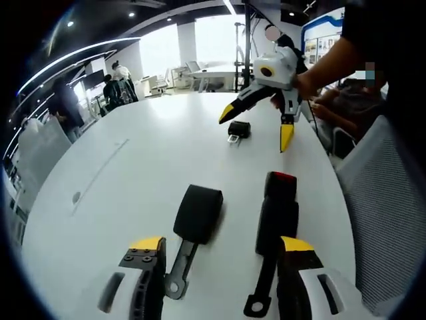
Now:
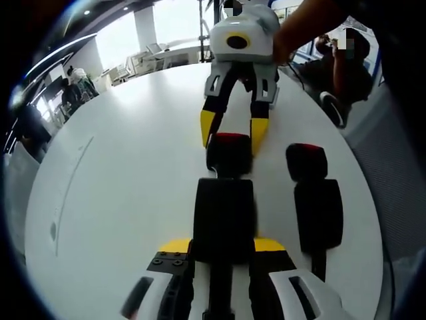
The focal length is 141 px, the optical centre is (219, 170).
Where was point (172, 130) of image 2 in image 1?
[191, 149]
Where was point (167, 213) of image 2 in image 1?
[172, 201]
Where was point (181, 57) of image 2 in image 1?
[218, 80]
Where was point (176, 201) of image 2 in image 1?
[180, 194]
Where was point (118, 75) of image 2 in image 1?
[157, 84]
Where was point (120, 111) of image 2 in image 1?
[156, 124]
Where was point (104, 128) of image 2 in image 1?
[141, 134]
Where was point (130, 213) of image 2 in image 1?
[148, 196]
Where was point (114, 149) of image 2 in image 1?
[146, 152]
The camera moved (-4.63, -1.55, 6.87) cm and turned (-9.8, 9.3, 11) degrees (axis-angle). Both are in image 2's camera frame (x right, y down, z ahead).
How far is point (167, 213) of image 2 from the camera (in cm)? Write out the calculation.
In image 1: (172, 201)
Lens distortion: too large to triangulate
Depth ≈ 13.8 cm
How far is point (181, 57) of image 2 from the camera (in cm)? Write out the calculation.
In image 1: (218, 80)
Lens distortion: too large to triangulate
Depth ≈ 160.4 cm
